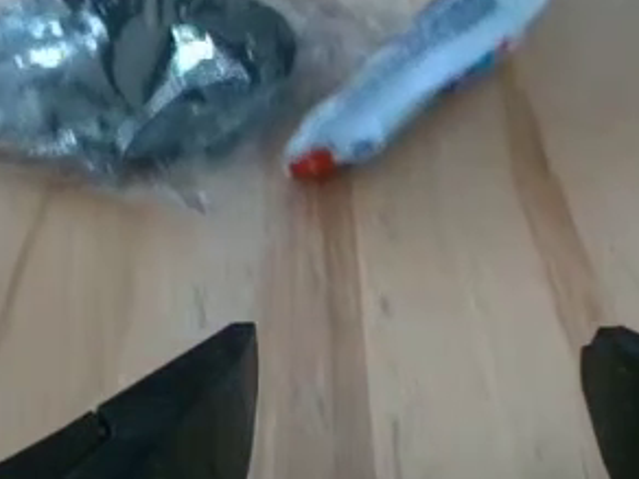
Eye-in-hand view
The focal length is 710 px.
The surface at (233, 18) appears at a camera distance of 19.0 centimeters.
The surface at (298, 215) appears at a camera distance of 15.7 centimeters.
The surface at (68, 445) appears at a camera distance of 6.9 centimeters.
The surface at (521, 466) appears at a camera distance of 11.6 centimeters.
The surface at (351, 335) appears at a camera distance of 13.5 centimeters.
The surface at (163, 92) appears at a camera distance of 17.3 centimeters.
